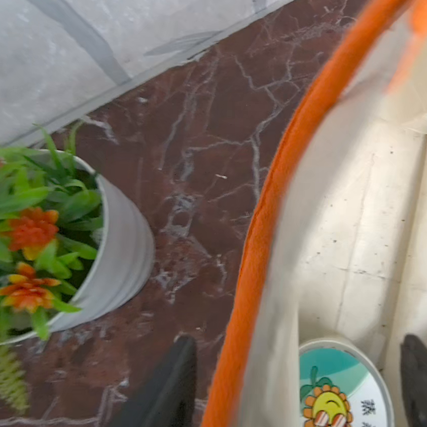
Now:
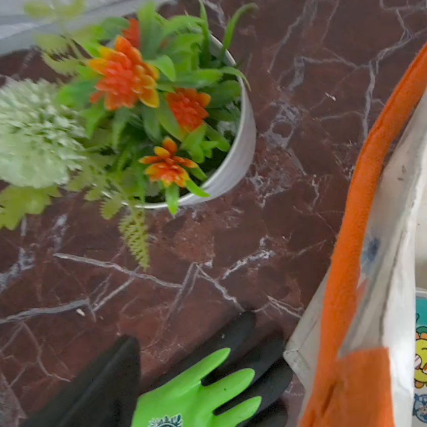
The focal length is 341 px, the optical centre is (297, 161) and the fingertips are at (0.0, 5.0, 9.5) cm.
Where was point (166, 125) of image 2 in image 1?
out of view
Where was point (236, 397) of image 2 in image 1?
out of view
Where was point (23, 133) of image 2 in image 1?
out of view
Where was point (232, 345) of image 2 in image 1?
out of view
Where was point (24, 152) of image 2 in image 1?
out of view
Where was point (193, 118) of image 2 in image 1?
[41, 237]
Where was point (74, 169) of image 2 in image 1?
out of view
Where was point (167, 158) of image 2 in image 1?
[24, 284]
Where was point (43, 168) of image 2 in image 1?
out of view
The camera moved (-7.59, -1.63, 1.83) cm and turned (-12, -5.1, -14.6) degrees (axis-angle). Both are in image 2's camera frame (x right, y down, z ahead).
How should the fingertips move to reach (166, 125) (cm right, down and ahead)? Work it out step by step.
Match in image 1: out of view, so can't triangulate
Depth ≈ 17.2 cm
Right of the camera = (x − centre x) × depth / focal length = (166 − 297) × 17.2 / 341 = -6.6 cm
Down from the camera = (y − centre y) × depth / focal length = (125 − 161) × 17.2 / 341 = -1.8 cm
Offset = (right, down, depth) − fingertips = (-6.6, -1.8, 17.2) − (0.0, 5.0, 9.5) = (-6.6, -6.8, 7.7) cm
Would closing now pinch that exact spot? no
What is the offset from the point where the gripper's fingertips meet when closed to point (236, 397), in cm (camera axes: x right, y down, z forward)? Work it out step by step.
Match in image 1: out of view, so can't triangulate
Depth ≈ 29.4 cm
Right of the camera ≈ -5.3 cm
Down from the camera ≈ 19.1 cm
Offset = (right, down, depth) − fingertips = (-5.3, 19.1, 29.4) − (0.0, 5.0, 9.5) = (-5.3, 14.1, 19.9) cm
Would closing now pinch that exact spot? no
